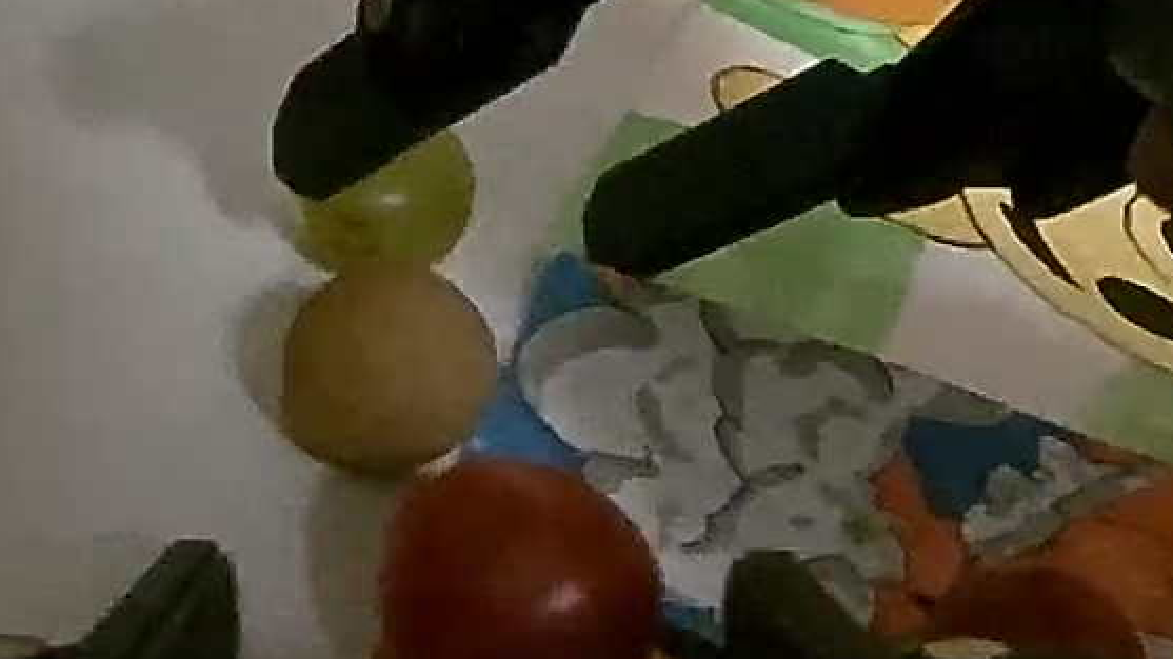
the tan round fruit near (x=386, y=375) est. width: 0.026 meters.
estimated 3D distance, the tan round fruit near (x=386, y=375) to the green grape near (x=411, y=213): 0.040 meters.
